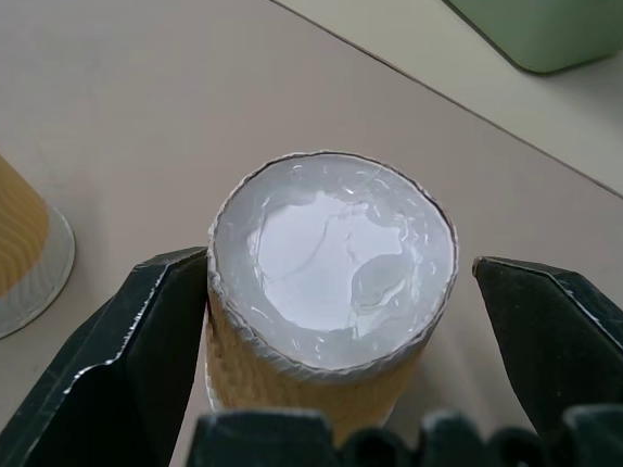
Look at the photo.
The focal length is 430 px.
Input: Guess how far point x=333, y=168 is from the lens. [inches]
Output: 4.1 in.
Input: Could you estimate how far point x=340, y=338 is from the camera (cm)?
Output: 8.1 cm.
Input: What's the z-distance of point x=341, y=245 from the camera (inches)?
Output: 3.8 in.
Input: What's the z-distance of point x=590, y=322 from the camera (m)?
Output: 0.064 m.
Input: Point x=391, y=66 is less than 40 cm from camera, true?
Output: Yes.
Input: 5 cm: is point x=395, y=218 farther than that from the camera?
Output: Yes.
